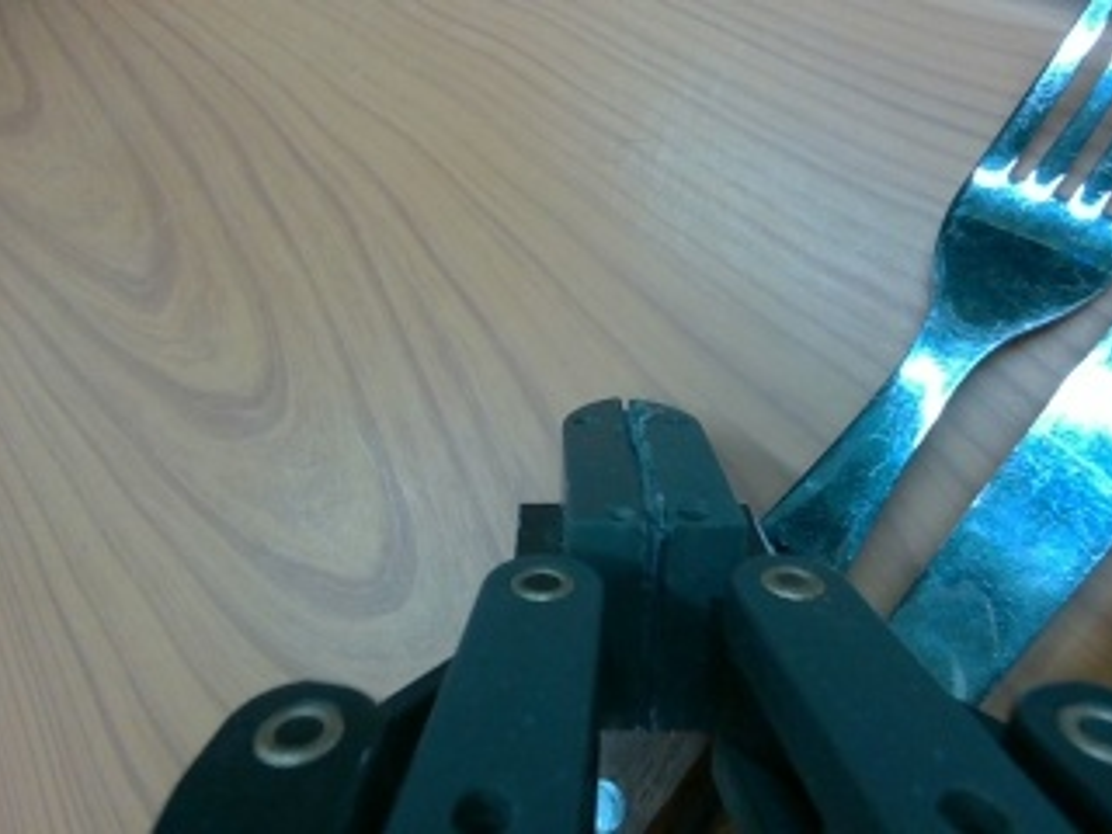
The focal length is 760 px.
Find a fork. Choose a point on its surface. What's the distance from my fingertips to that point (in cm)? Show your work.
Where the fingertips would meet: pixel (620, 473), depth ≈ 11.2 cm
Fork: pixel (1037, 244), depth ≈ 10.4 cm
Forward = object depth − fingertip depth = 10.4 − 11.2 = -0.8 cm
Right of the fingertips ≈ 5.7 cm
Down from the fingertips ≈ -3.2 cm
Total distance = √(forward² + right² + down²) = √((-0.8)² + 5.7² + (-3.2)²) = 6.6 cm
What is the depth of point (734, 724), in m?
0.073
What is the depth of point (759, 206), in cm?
12.2
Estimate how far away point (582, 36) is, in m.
0.148
